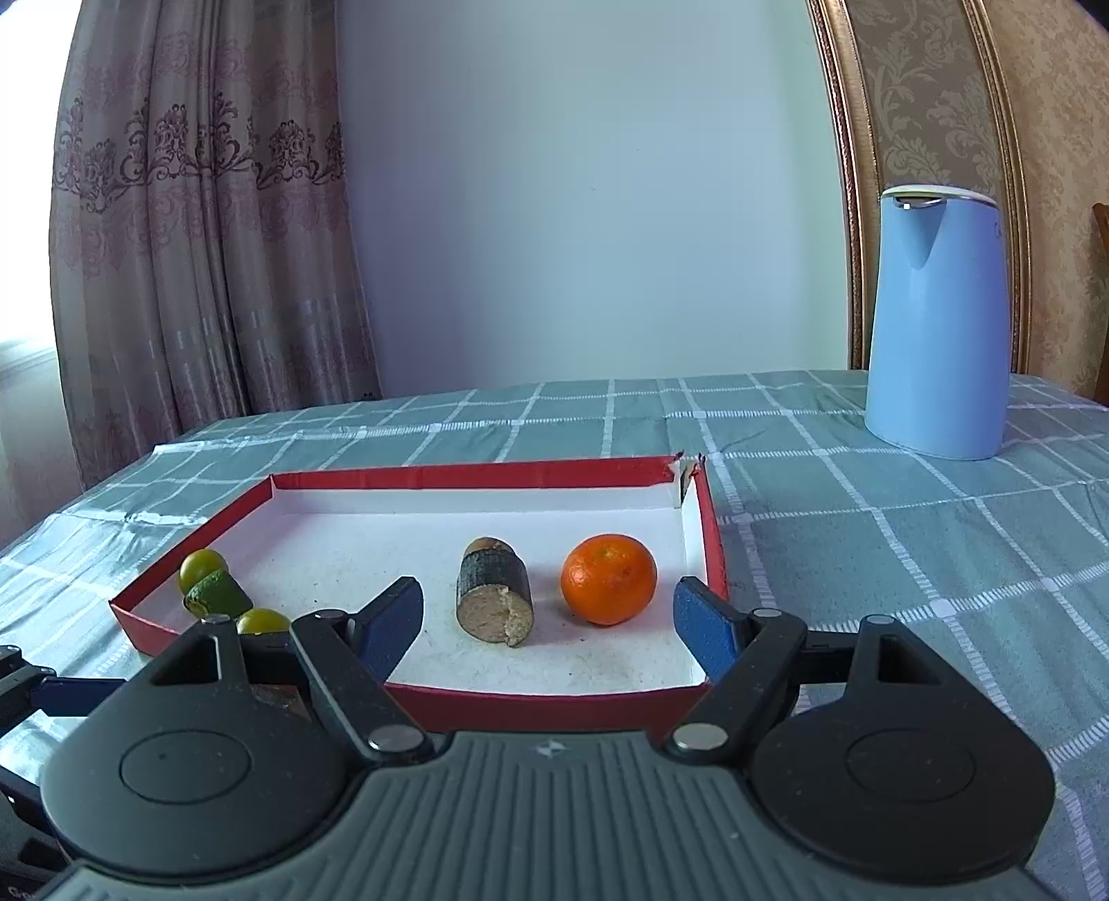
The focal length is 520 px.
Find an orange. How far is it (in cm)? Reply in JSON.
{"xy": [610, 576], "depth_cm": 22.3}
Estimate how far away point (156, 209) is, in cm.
71.2
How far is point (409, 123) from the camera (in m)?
1.10
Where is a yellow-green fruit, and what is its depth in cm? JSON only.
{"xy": [202, 561], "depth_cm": 25.5}
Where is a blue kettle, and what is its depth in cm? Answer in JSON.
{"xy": [937, 396], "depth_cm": 34.0}
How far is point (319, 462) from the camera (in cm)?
48.8
